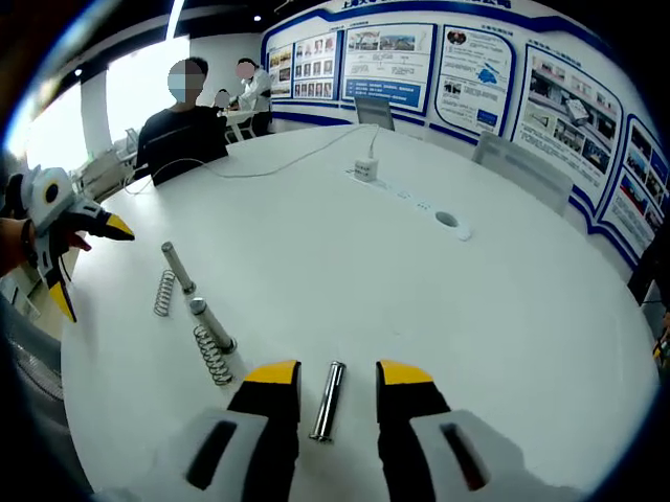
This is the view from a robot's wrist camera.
Could you check if the spot at (x=512, y=185) is closer to the camera than 100cm?
yep
Please report the distance between the lens and the spot at (x=427, y=121). I need it in cm.
170.6cm
What's the distance between the spot at (x=512, y=185) and the spot at (x=427, y=121)? I need it in cm.
157.2cm
Depth estimate for the spot at (x=208, y=89), please. I need it in cm.
265.8cm
Measured from the camera, is the spot at (x=251, y=259) farther than the spot at (x=321, y=194)?
nope
